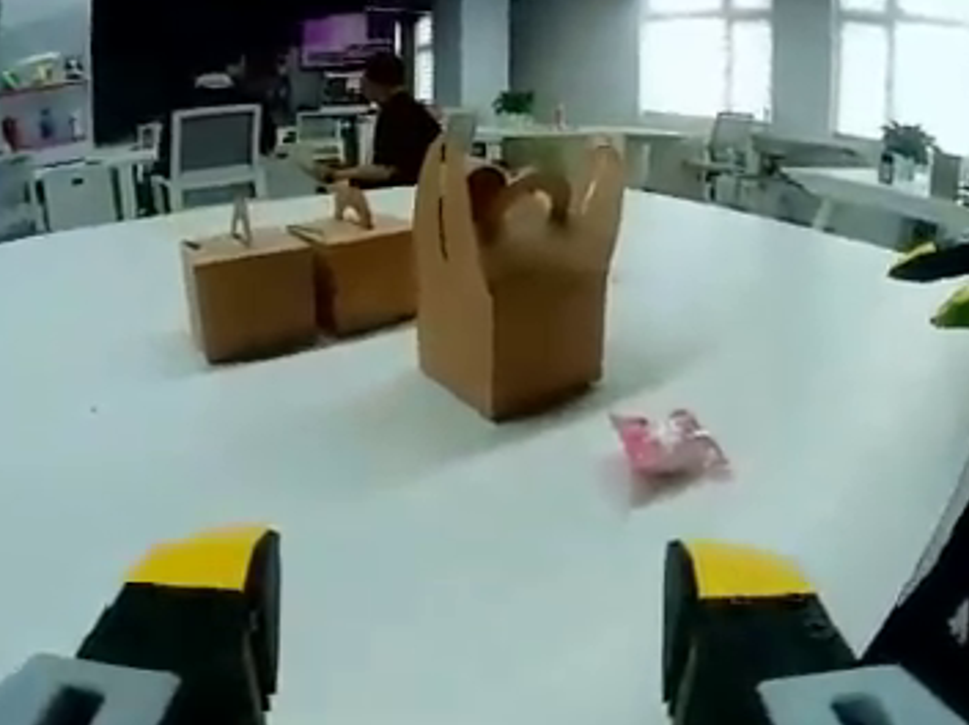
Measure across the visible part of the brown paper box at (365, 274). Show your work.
Actual size ≈ 13.0 cm
Edges: (338, 189), (381, 325)
Apparent size = √((381 − 338)² + (325 − 189)²) = 143 px
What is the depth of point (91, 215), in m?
2.660
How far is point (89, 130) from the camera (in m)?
3.186
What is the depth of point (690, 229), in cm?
91.2
